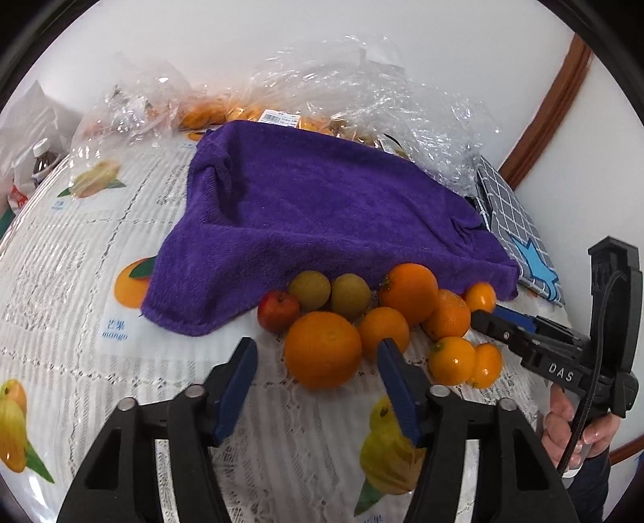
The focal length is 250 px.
Need the closer of the spot at pixel (358,118) and the purple towel at (322,225) to the camera.
The closer one is the purple towel at (322,225).
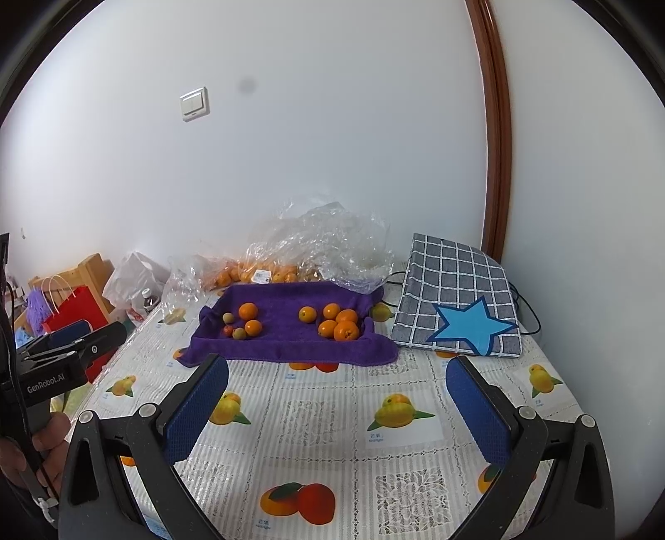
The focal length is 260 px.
Need the closer of the spot at pixel (344,199) and the blue star at (461,308) to the camera.
The closer one is the blue star at (461,308).
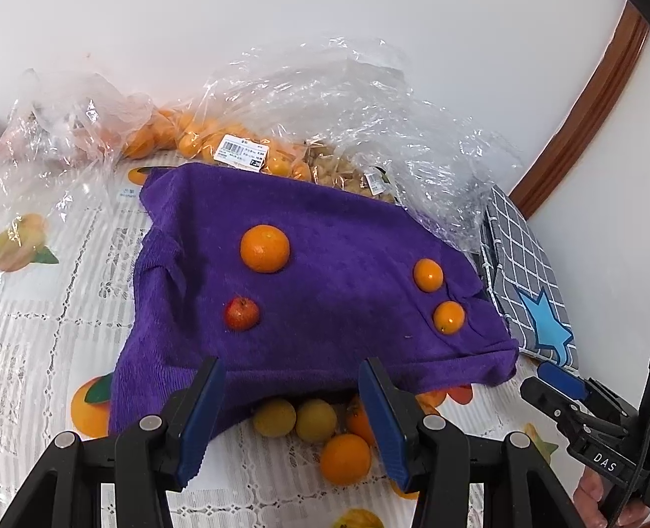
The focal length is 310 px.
Need the closer of the small red fruit at (242,313) and the spot at pixel (454,296) to the camera.
The closer one is the small red fruit at (242,313).
